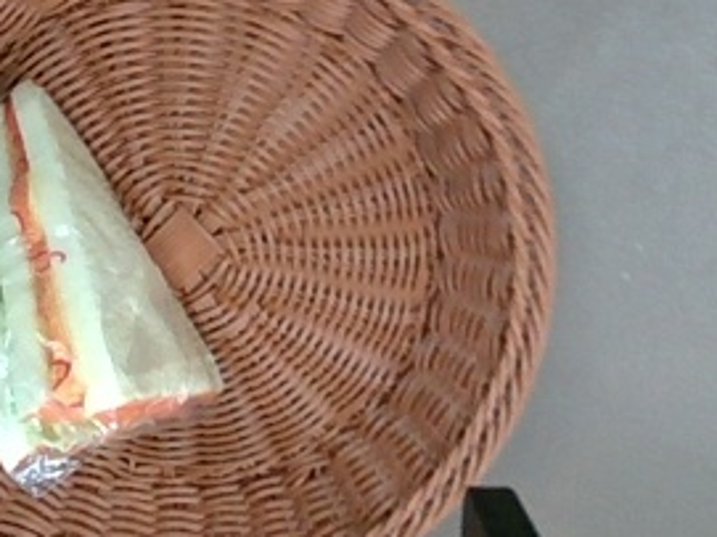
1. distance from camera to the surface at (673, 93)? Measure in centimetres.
44.2 cm.
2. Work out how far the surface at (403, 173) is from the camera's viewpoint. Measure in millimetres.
427 mm.
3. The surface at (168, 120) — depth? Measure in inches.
16.1 in.
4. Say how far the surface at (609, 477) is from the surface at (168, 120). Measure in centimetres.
25.7 cm.
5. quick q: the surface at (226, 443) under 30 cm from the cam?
No.
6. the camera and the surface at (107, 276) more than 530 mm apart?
No.
